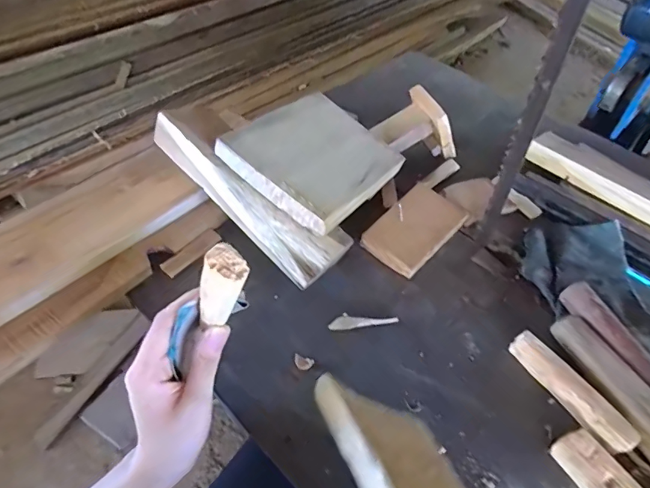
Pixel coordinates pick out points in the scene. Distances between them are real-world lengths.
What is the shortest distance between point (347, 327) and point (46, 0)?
4.139ft

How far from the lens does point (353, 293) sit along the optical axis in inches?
18.23

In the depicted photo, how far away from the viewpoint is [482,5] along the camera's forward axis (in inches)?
86.17

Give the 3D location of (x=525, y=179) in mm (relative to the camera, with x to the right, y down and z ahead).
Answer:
(247, -80, 567)

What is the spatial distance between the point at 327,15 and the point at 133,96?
2.680 feet

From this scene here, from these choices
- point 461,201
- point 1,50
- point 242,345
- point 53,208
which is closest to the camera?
point 242,345

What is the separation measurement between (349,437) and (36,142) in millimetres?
1232

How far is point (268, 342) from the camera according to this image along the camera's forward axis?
1.380ft

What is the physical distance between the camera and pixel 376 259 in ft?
1.615

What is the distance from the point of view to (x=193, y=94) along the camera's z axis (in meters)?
1.424

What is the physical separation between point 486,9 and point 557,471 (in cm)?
234.6

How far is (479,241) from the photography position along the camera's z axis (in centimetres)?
53.1

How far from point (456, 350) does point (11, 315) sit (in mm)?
405

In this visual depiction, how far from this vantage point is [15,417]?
108.2cm

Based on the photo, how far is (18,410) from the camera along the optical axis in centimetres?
108.8

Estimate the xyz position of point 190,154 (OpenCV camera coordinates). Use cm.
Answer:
(-14.0, -9.3, 47.8)

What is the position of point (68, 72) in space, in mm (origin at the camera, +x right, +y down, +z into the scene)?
(-707, -473, 1266)

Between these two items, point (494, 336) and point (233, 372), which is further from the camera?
point (494, 336)

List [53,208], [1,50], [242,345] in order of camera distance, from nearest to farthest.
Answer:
[242,345] → [53,208] → [1,50]

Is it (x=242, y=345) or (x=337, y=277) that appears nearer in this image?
(x=242, y=345)

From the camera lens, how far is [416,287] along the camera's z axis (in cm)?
47.8

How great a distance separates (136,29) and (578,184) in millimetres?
1270

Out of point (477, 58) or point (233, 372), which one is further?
point (477, 58)
